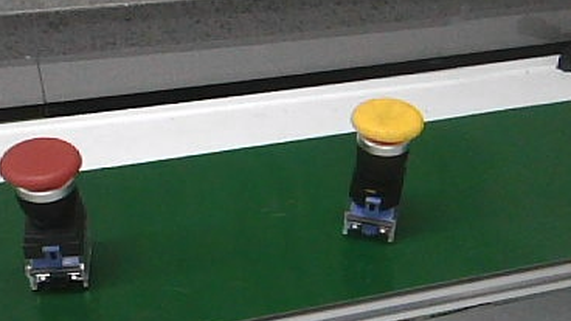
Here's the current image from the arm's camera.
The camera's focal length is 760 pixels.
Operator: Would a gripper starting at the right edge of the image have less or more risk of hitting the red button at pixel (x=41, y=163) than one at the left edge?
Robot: Less.
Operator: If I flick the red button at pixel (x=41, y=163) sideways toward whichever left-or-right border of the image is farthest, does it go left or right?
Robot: Right.
